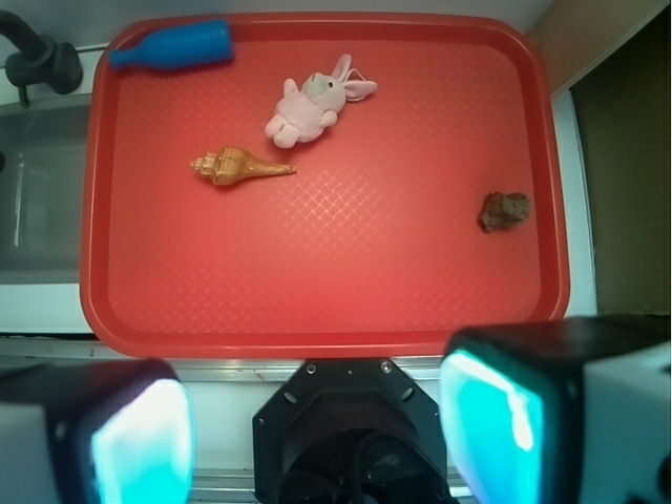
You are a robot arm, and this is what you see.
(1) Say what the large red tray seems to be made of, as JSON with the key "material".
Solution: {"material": "plastic"}
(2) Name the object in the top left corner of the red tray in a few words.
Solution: a blue bottle
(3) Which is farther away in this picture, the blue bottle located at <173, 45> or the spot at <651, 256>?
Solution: The blue bottle located at <173, 45>.
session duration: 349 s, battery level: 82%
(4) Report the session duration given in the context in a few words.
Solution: 349 s
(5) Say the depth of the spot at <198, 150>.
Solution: ~302 mm.
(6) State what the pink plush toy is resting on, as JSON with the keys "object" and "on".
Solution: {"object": "pink plush toy", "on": "red tray"}
